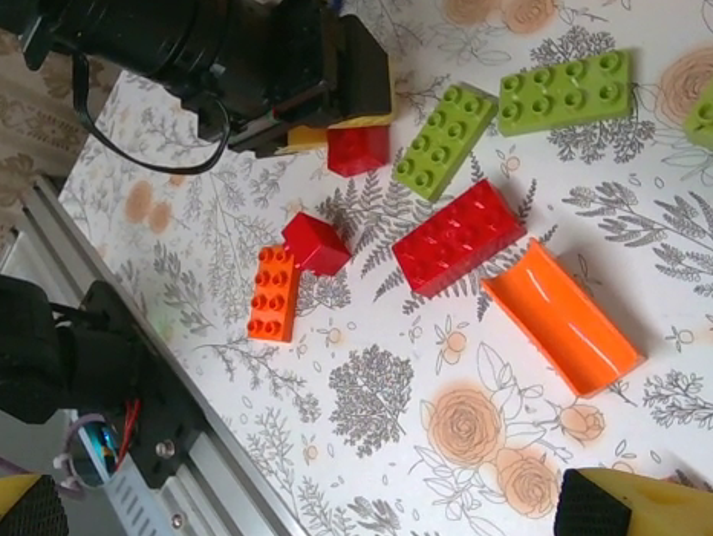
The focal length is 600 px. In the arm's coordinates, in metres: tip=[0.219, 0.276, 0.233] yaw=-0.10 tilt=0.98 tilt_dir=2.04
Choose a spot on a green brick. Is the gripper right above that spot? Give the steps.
Green brick: at (577, 92)
Spot straight below the gripper: (629, 479)
Offset right in the image ≈ 0.013 m, ignoring height (the point only appears left of the landing spot because of the viewpoint)
Offset up in the image ≈ 0.179 m
Image right, in the arm's axes = (cos(yaw), sin(yaw)) = (cos(-0.10), sin(-0.10)) = (0.995, -0.100)
Image up, in the arm's axes = (-sin(yaw), cos(yaw)) = (0.100, 0.995)
Move = offset right × image right + offset up × image up = 0.013 × (0.995, -0.100) + 0.179 × (0.100, 0.995) = (0.031, 0.177) m
Goal = tip + move = (0.219, 0.276) + (0.031, 0.177) = (0.250, 0.453) m
Length of the move = √(0.031² + 0.177²) = 0.180 m
Lined up (within 0.02 m)? 0.180 ≥ 0.02, so no
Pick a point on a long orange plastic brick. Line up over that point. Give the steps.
Long orange plastic brick: at (277, 279)
Spot straight below the gripper: (629, 479)
Offset right in the image ≈ -0.189 m
Offset up in the image ≈ 0.130 m
Image right, in the arm's axes = (cos(yaw), sin(yaw)) = (cos(-0.10), sin(-0.10)) = (0.995, -0.100)
Image up, in the arm's axes = (-sin(yaw), cos(yaw)) = (0.100, 0.995)
Move = offset right × image right + offset up × image up = -0.189 × (0.995, -0.100) + 0.130 × (0.100, 0.995) = (-0.175, 0.148) m
Goal = tip + move = (0.219, 0.276) + (-0.175, 0.148) = (0.044, 0.424) m
Length of the move = √((-0.175)² + 0.148²) = 0.229 m
Lined up to begin with (within 0.02 m)? 0.229 ≥ 0.02, so no
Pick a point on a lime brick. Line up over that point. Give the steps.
Lime brick: at (464, 112)
Spot straight below the gripper: (629, 479)
Offset right in the image ≈ -0.047 m
Offset up in the image ≈ 0.194 m
Image right, in the arm's axes = (cos(yaw), sin(yaw)) = (cos(-0.10), sin(-0.10)) = (0.995, -0.100)
Image up, in the arm's axes = (-sin(yaw), cos(yaw)) = (0.100, 0.995)
Move = offset right × image right + offset up × image up = -0.047 × (0.995, -0.100) + 0.194 × (0.100, 0.995) = (-0.027, 0.198) m
Goal = tip + move = (0.219, 0.276) + (-0.027, 0.198) = (0.192, 0.474) m
Length of the move = √((-0.027)² + 0.198²) = 0.200 m
Lined up to begin with (within 0.02 m)? 0.200 ≥ 0.02, so no
